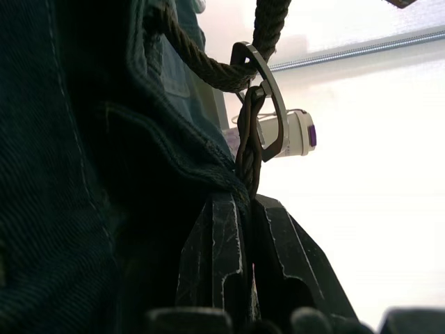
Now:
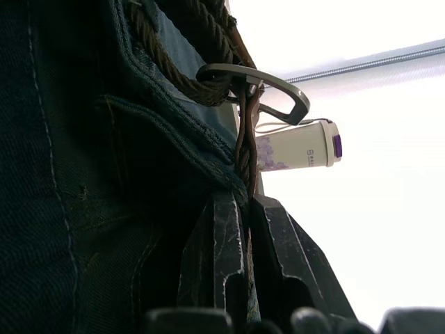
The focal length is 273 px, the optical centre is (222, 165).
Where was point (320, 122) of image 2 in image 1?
[295, 113]
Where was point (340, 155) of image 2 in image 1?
[314, 144]
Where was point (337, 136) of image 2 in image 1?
[312, 126]
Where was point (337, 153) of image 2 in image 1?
[312, 142]
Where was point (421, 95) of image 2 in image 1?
[384, 86]
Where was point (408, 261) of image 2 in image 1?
[373, 241]
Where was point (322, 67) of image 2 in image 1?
[294, 58]
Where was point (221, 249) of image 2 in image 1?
on the gripper
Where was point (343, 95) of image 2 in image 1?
[314, 85]
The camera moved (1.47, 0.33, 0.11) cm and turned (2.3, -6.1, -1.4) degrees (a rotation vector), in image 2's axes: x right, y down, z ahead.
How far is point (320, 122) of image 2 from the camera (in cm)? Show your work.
In image 1: (295, 113)
Lens distortion: small
Corrected for the turn = (295, 113) rotated by (-2.3, 6.1, 1.4) degrees = (328, 125)
Disparity in x = 328 - 320 = 8 px, too small to triangulate
Depth by eye ≈ 48.0 cm
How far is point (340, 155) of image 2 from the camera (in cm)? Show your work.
In image 1: (314, 144)
Lens distortion: small
Corrected for the turn = (314, 144) rotated by (-2.3, 6.1, 1.4) degrees = (348, 157)
Disparity in x = 348 - 340 = 8 px, too small to triangulate
Depth by eye ≈ 46.9 cm
